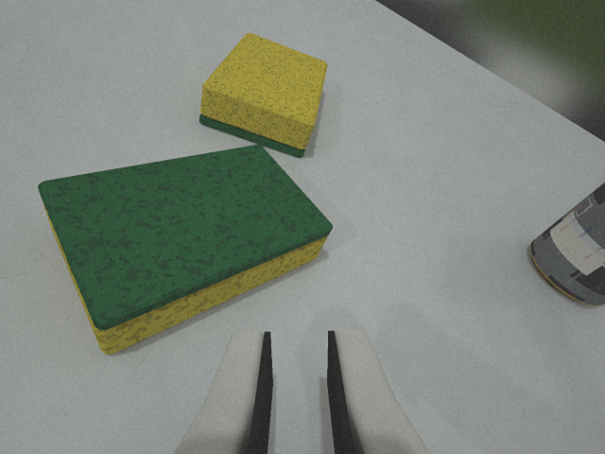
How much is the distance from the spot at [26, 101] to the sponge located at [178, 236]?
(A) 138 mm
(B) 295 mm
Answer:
A
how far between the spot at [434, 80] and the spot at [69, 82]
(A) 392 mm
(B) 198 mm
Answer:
A
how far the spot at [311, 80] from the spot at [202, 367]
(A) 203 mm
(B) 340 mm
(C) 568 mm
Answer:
A
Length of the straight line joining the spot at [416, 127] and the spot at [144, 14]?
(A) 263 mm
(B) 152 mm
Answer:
A
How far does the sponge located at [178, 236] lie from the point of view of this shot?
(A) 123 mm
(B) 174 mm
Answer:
A
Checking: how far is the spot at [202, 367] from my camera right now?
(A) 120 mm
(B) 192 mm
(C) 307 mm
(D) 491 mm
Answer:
A
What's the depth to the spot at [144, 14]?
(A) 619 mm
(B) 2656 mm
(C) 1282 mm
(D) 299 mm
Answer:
D
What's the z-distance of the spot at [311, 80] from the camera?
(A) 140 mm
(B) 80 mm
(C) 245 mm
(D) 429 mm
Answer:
C
